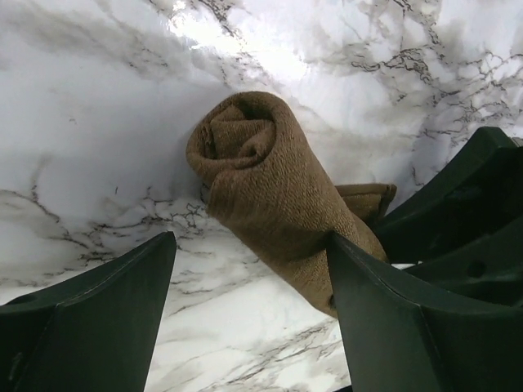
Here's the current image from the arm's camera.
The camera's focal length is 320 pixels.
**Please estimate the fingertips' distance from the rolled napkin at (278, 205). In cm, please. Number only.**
3.0

